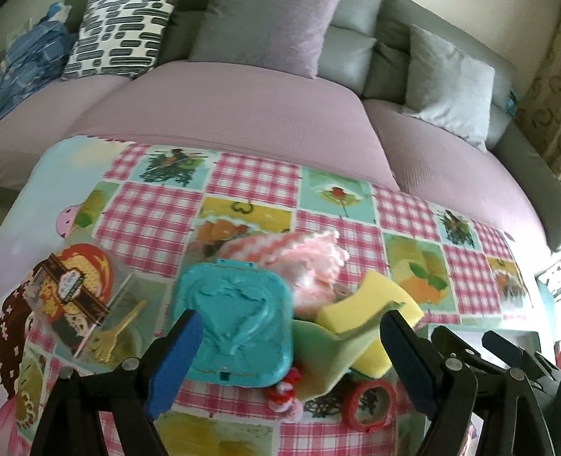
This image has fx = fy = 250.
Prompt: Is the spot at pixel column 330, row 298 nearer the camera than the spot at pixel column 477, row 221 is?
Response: yes

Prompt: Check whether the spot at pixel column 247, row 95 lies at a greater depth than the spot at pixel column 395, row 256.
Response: yes

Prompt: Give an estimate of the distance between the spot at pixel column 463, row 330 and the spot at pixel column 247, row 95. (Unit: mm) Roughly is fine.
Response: 610

